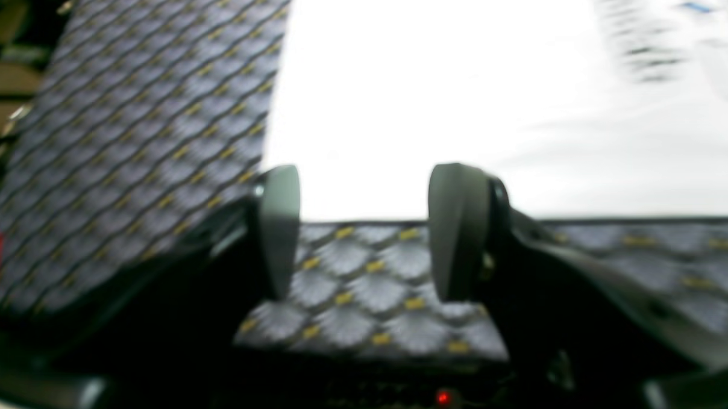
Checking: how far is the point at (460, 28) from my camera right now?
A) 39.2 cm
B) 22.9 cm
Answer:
B)
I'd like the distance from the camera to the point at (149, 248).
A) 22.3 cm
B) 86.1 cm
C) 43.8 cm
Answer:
A)
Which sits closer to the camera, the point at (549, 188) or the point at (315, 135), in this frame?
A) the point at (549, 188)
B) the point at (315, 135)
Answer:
A)
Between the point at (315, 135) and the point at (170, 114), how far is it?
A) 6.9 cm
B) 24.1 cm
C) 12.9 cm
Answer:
C)
